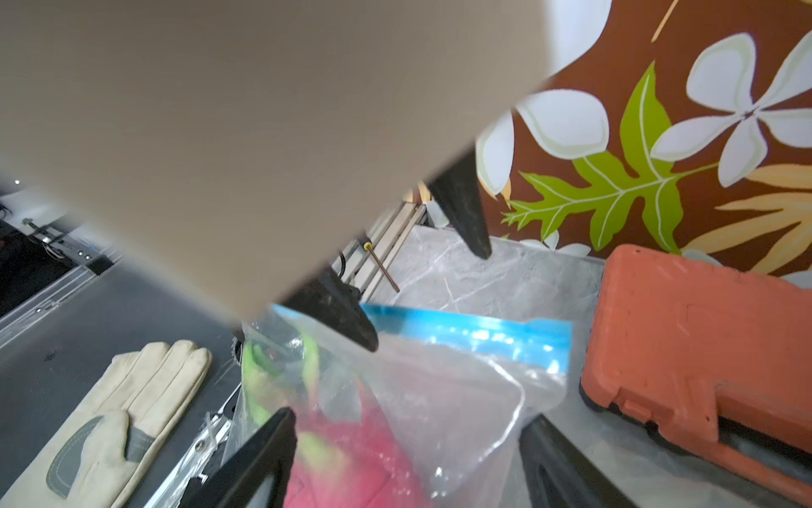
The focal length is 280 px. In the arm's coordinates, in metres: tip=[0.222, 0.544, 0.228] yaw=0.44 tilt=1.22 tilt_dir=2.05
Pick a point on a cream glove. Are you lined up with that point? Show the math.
Cream glove: pixel (110, 418)
Going straight down, the gripper lands at: (430, 486)
Error right in the picture ≈ -0.359 m
Error up in the picture ≈ 0.061 m
Picture right, in the arm's axes = (cos(yaw), sin(yaw)) = (cos(0.44), sin(0.44)) = (0.905, 0.426)
Picture up, in the arm's axes = (-sin(yaw), cos(yaw)) = (-0.426, 0.905)
Move = error right × picture right + error up × picture up = -0.359 × (0.905, 0.426) + 0.061 × (-0.426, 0.905) = (-0.351, -0.098) m
New position = tip + move = (0.222, 0.544) + (-0.351, -0.098) = (-0.129, 0.446) m
Length of the move = √((-0.351)² + (-0.098)²) = 0.364 m
Lined up (within 0.02 m)? 0.364 ≥ 0.02, so no
